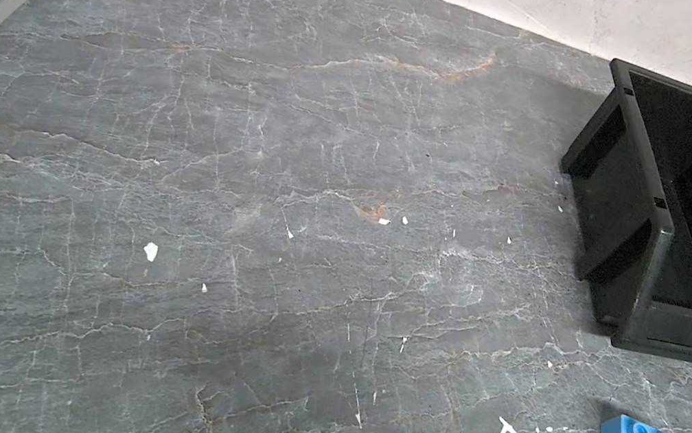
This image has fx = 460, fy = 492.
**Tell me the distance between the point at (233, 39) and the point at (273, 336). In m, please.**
Estimated: 0.224 m.

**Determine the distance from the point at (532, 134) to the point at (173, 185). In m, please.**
About 0.270 m.

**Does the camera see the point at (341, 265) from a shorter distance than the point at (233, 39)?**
Yes.

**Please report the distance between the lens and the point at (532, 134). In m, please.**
Looks like 0.365 m.

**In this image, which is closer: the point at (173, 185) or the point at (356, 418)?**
The point at (356, 418) is in front.

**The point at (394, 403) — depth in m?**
Roughly 0.232 m.

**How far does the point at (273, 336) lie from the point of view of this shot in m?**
0.243 m, roughly.

